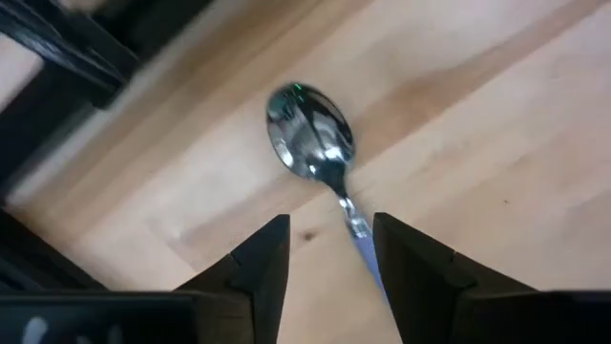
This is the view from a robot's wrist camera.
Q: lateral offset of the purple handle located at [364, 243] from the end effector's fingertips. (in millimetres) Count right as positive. 18
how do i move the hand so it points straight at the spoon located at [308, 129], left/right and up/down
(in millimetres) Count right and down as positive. [-10, -30]
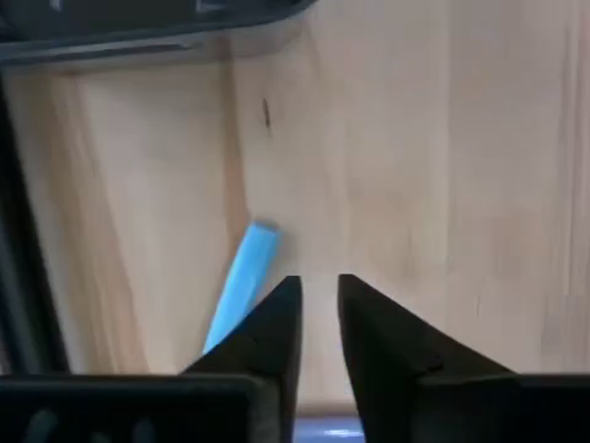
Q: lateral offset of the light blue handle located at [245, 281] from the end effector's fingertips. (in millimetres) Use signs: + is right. -29
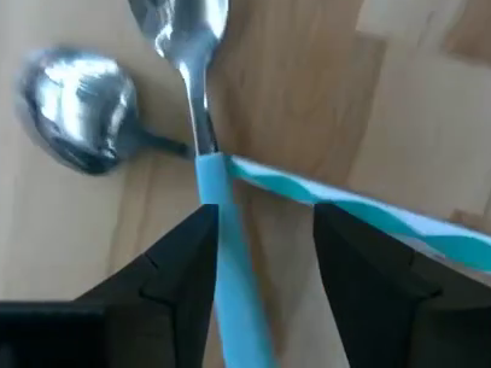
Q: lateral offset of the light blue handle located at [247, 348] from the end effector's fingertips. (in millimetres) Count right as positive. -7
